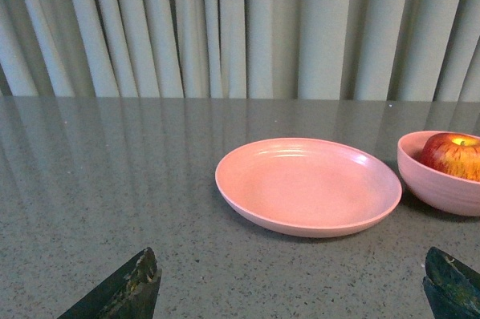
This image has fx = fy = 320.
Question: Operator check: the bowl at pixel (445, 189) left or right of TCP?
Answer: right

Question: Tell me the sideways distance I'd have to cover to line up with the plate at pixel (307, 186). (Unit: inches) Count right as positive.
Answer: 1.9

Question: Would the gripper still be short of the plate at pixel (307, 186) after advancing 4.7 inches in the direction it points? Return a boolean.
Answer: true

